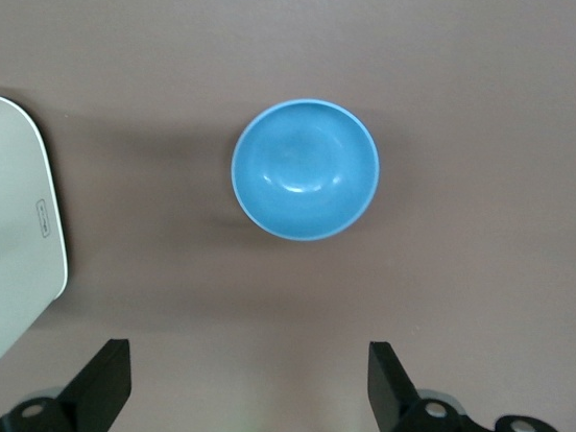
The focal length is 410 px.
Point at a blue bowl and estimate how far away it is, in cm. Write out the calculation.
Position in the image: (305, 161)
Endpoints: (232, 170), (378, 170)
Size in pixels = 378 - 232 = 146 px
True size ≈ 13.5 cm
Distance = focal length × true size / size in pixels = 410 × 13.5 / 146 = 37.9 cm
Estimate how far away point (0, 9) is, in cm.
36.6
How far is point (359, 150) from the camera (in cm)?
38.8
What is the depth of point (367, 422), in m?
0.55
